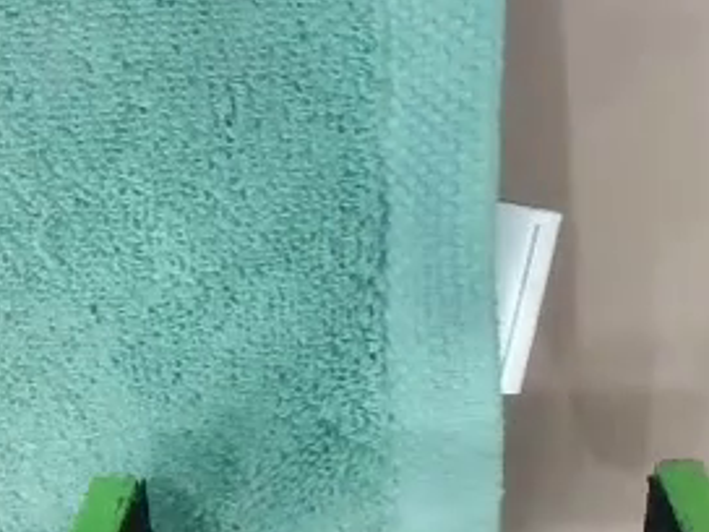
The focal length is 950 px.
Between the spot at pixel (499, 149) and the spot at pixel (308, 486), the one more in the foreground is the spot at pixel (499, 149).
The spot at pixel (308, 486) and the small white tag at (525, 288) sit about 5 centimeters from each other.
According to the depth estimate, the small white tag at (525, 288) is 15 centimeters from the camera.
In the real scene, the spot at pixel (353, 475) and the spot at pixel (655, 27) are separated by 9 centimeters, point to point.
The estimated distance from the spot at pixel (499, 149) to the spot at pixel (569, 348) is 3 centimeters.
